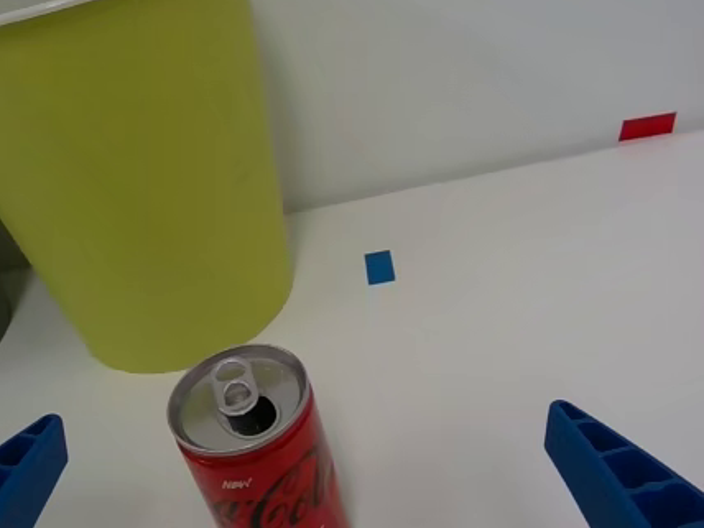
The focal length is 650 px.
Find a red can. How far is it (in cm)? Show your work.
Position in the image: (264, 474)
Edge pixels: (208, 503), (328, 450)
Apparent span = √((328 − 208)² + (503 − 450)²) = 131 px
True span ≈ 4.8 cm
Distance from the camera = focal length × true span / apparent span = 650 × 4.8 / 131 = 23.8 cm
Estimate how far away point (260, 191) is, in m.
0.393
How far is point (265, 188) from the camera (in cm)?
40.0
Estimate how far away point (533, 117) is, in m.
0.520
